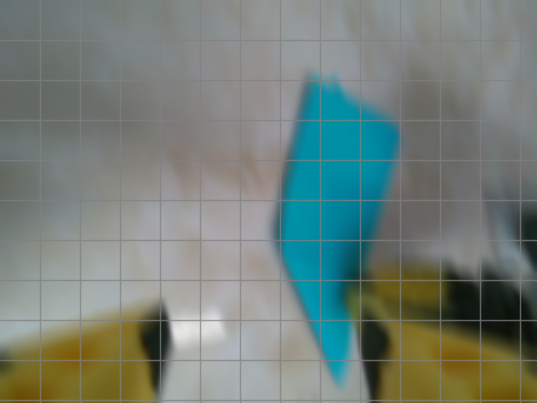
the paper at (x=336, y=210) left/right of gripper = right
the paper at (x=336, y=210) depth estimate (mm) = 214
